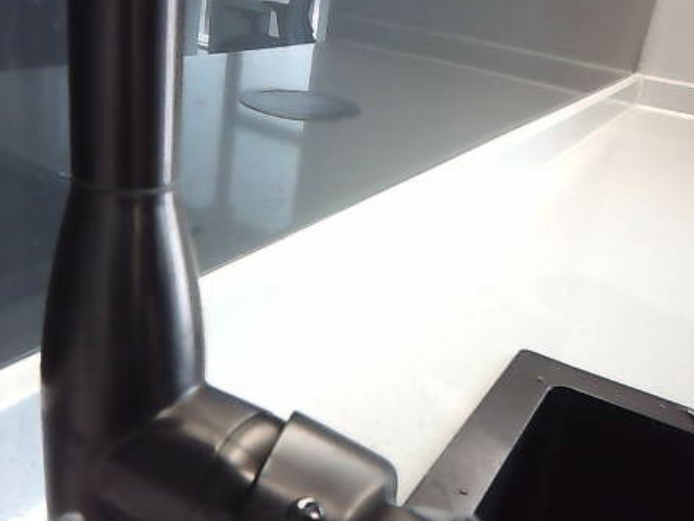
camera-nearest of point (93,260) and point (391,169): point (93,260)
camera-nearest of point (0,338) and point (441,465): point (0,338)
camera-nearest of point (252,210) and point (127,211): point (127,211)
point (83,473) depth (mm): 175
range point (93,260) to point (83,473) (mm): 55
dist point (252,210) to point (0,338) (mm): 149
